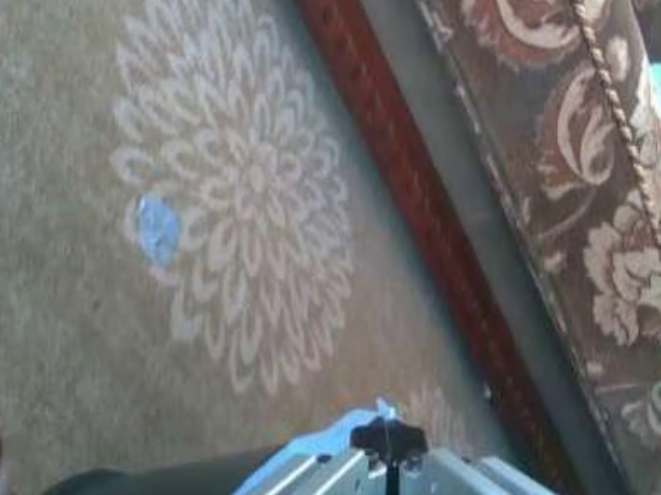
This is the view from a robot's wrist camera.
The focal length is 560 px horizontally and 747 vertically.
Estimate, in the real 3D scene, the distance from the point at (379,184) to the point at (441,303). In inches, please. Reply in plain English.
9.7 inches
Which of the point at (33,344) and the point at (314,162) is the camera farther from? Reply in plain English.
The more distant is the point at (314,162).
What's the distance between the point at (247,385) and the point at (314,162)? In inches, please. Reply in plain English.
My estimate is 12.3 inches.
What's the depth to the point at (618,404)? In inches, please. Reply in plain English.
I'd say 35.7 inches.
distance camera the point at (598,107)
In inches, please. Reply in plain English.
27.3 inches, roughly.
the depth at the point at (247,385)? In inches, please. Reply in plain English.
Close to 27.5 inches.
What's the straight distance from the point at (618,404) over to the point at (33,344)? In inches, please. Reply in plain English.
33.7 inches or so.
